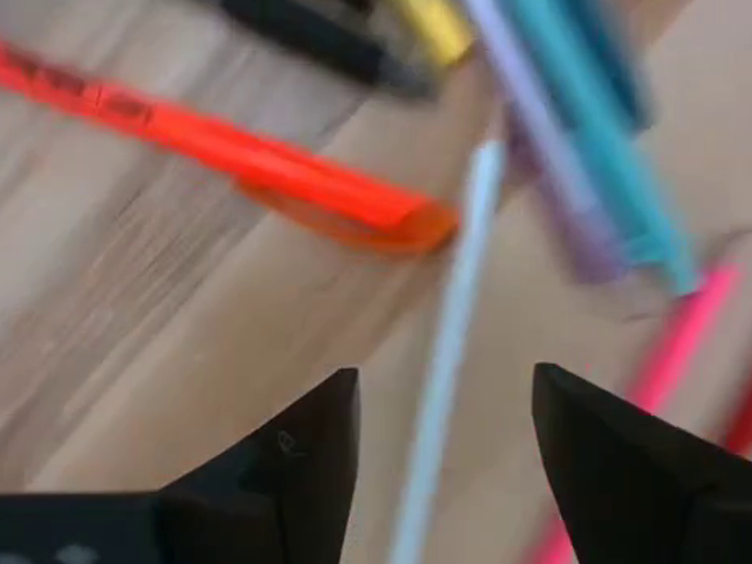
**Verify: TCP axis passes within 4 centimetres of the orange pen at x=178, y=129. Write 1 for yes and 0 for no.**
0

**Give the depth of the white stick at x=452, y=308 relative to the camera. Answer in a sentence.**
It's roughly 13.4 centimetres from the lens.

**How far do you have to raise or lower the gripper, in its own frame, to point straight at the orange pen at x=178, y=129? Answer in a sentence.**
The TCP, moving up or down in the gripper's own frame to center on the orange pen at x=178, y=129, needs to go 5.0 centimetres up.

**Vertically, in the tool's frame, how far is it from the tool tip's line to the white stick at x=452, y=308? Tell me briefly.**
0.7 centimetres up in the wrist view.

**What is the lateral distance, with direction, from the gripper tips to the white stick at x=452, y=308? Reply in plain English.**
0.4 centimetres to the right to line up with the white stick at x=452, y=308.

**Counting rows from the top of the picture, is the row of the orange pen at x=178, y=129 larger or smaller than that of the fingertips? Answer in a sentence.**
The row number is smaller for the orange pen at x=178, y=129.

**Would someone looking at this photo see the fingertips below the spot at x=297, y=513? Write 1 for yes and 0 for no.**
0.

